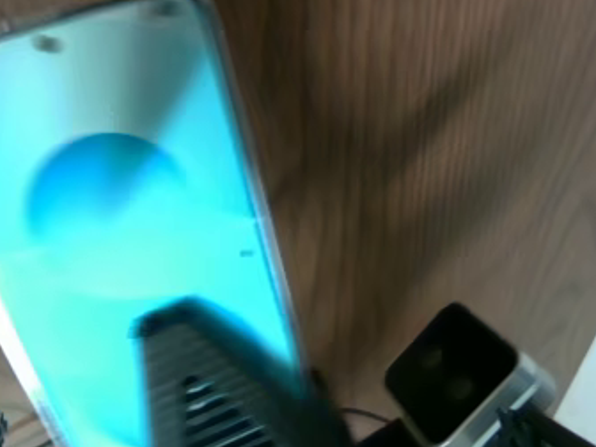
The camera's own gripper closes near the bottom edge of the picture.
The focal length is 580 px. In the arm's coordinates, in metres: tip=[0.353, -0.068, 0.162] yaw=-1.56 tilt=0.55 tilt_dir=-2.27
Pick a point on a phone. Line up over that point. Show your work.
Phone: pixel (68, 112)
Where the gripper would land: (138, 219)
Error right in the image ≈ -0.009 m
Error up in the image ≈ 0.023 m
Image right, in the arm's axes = (cos(yaw), sin(yaw)) = (cos(-1.56), sin(-1.56)) = (0.011, -1.000)
Image up, in the arm's axes = (-sin(yaw), cos(yaw)) = (1.000, 0.011)
Move = error right × image right + error up × image up = -0.009 × (0.011, -1.000) + 0.023 × (1.000, 0.011) = (0.023, 0.009) m
New position = tip + move = (0.353, -0.068) + (0.023, 0.009) = (0.376, -0.059) m
Distance to move = √(0.023² + 0.009²) = 0.025 m
Lined up before moving (within 0.02 m)? 0.025 ≥ 0.02, so no
